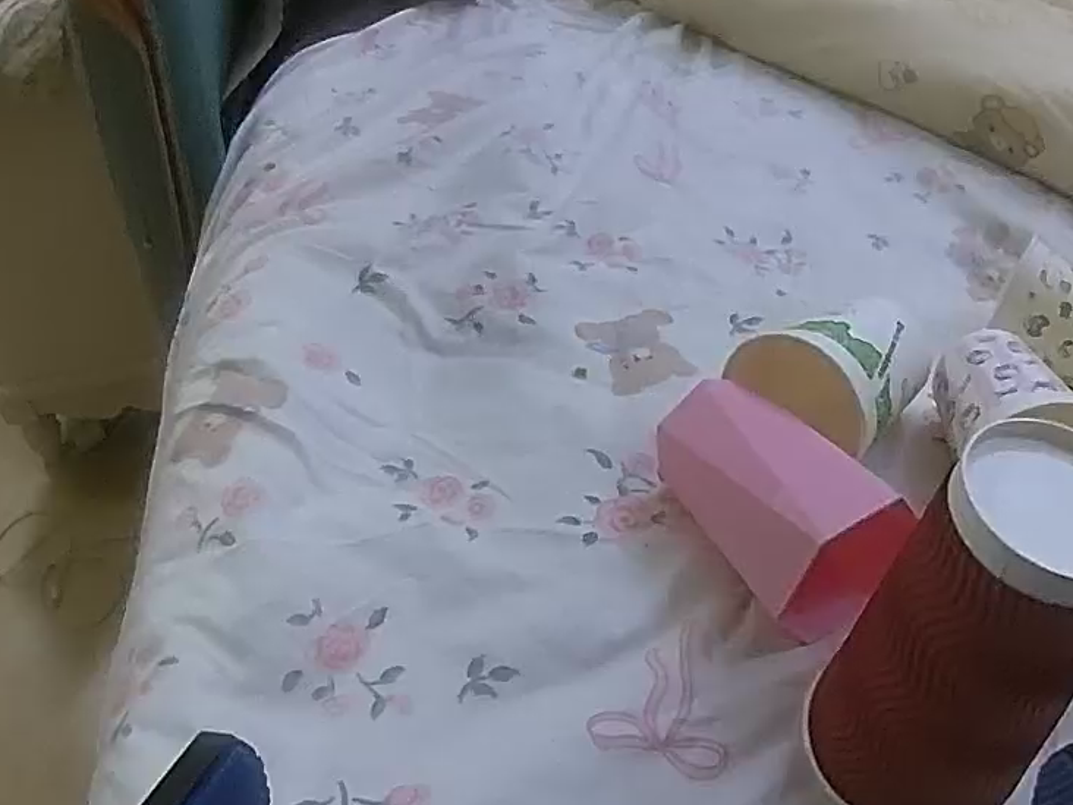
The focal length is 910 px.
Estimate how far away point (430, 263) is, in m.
0.462
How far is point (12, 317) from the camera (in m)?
0.773
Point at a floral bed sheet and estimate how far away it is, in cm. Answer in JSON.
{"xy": [570, 367], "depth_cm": 42.4}
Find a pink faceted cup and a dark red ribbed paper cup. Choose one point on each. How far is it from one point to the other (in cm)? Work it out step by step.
Pink faceted cup: pixel (776, 513), depth ≈ 30.7 cm
Dark red ribbed paper cup: pixel (966, 662), depth ≈ 22.7 cm
Gap across the image ≈ 5.5 cm
Depth gap = 30.7 − 22.7 = 8.0 cm
Straight-line distance = √(gap across the image² + depth gap²) = √(5.5² + 8.0²) = 9.7 cm
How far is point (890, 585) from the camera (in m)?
0.250
